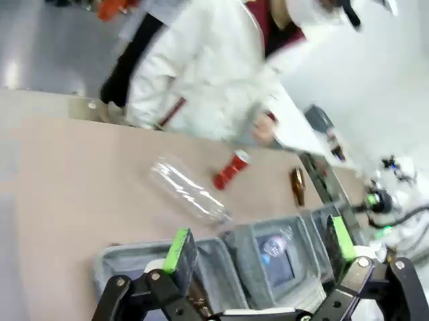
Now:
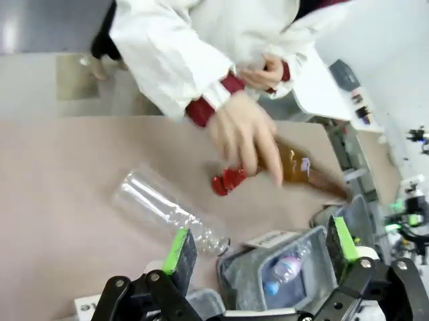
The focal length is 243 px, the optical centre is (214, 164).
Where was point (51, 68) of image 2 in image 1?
[63, 107]
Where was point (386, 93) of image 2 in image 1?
[361, 134]
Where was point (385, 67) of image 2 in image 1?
[358, 110]
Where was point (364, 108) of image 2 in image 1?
[339, 147]
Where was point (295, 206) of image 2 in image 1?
[277, 207]
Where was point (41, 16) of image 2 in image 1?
[53, 59]
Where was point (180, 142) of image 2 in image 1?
[191, 151]
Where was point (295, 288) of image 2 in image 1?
[284, 266]
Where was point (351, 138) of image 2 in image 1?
[330, 177]
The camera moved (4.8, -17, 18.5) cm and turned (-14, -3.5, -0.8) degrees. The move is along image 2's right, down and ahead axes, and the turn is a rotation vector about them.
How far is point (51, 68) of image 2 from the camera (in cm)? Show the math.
Match in image 1: (63, 107)
Lens distortion: too large to triangulate
Estimated depth: about 122.4 cm
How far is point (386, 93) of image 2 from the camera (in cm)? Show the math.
Match in image 1: (361, 134)
Lens distortion: too large to triangulate
Estimated depth: about 246.4 cm
